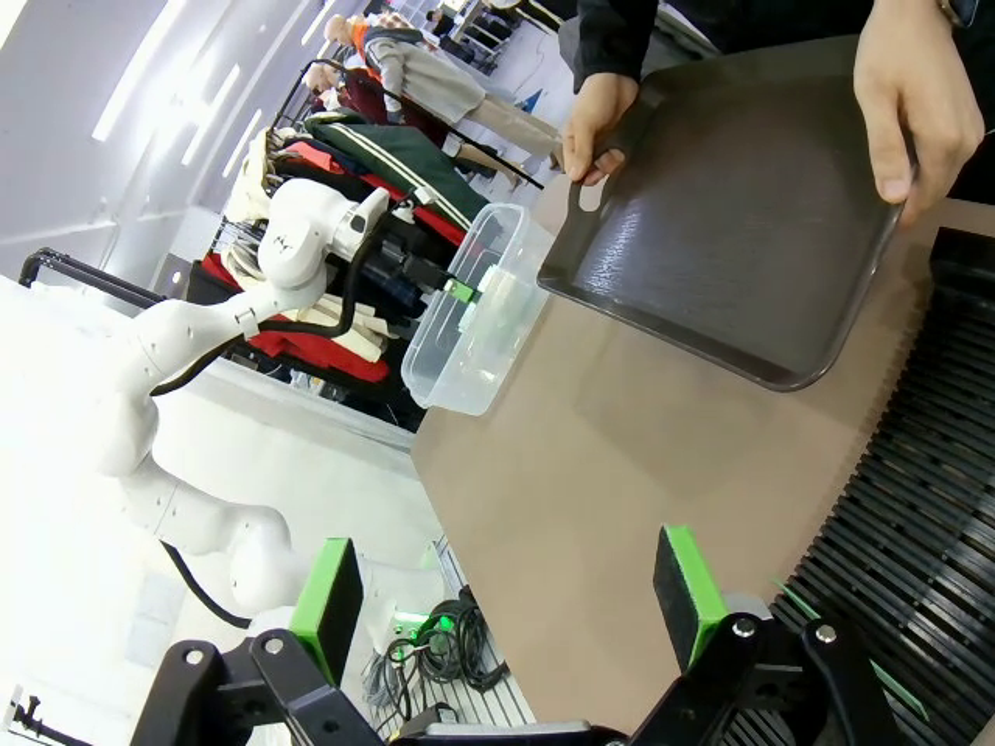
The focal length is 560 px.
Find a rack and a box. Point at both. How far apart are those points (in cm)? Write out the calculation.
Rack: pixel (933, 515), depth ≈ 26.2 cm
Box: pixel (468, 319), depth ≈ 78.0 cm
Offset across the image ≈ 35.0 cm
Depth offset = 78.0 − 26.2 = 51.8 cm
Straight-line distance = √(offset across the image² + depth offset²) = √(35.0² + 51.8²) = 62.5 cm
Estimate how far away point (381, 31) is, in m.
2.575
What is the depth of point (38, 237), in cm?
221.1
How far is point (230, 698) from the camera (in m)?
0.092
